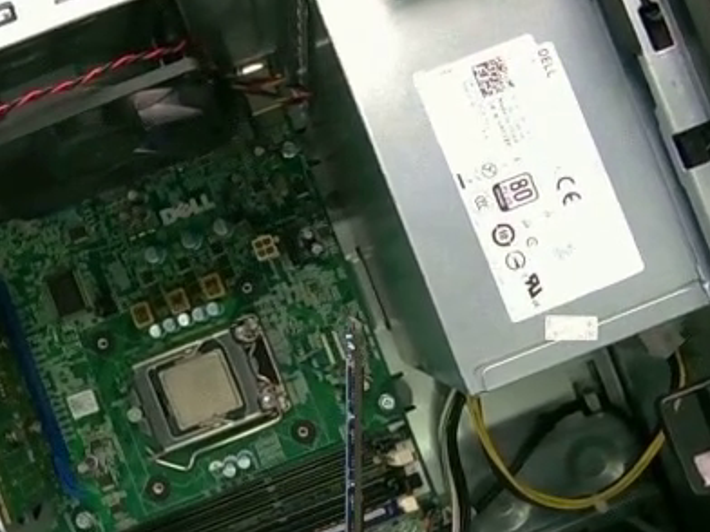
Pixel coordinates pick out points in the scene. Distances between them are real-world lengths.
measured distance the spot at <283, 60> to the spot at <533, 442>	218 mm.
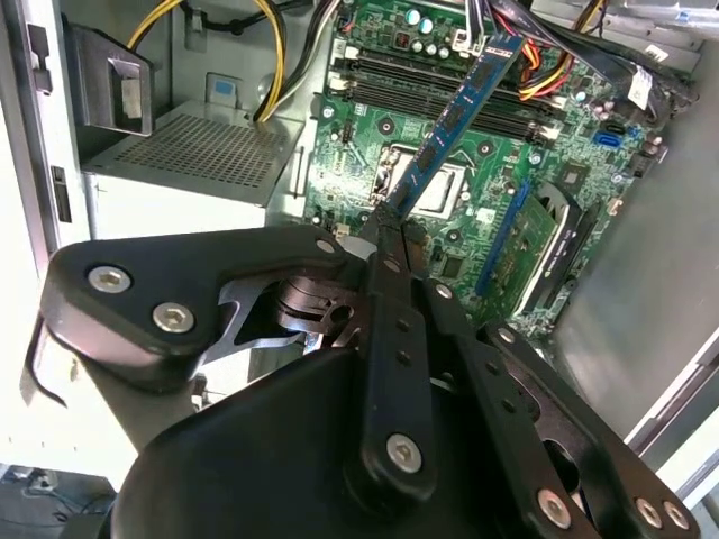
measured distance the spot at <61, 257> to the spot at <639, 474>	113 mm.
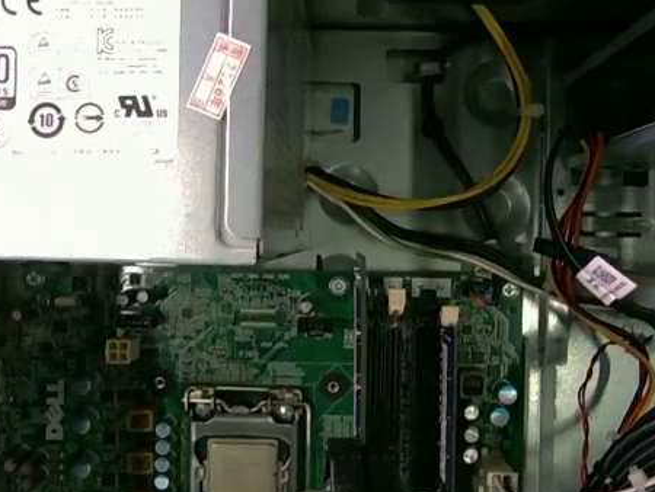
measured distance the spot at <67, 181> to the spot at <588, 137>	178 mm.
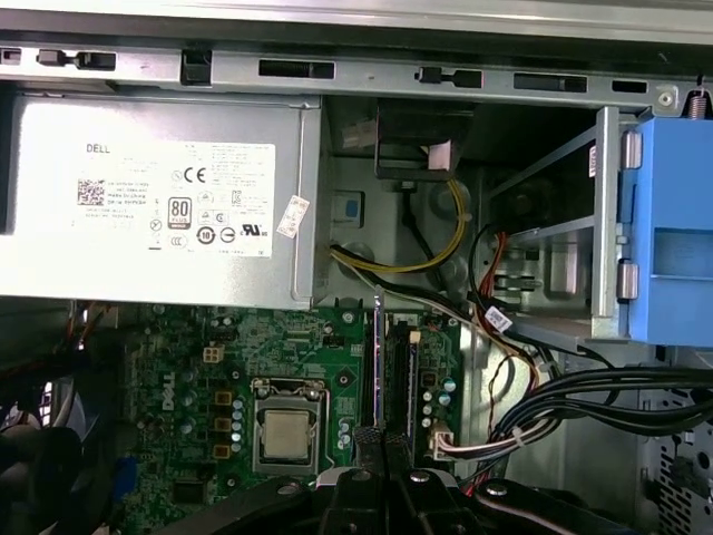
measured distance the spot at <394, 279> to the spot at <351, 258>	40 mm.
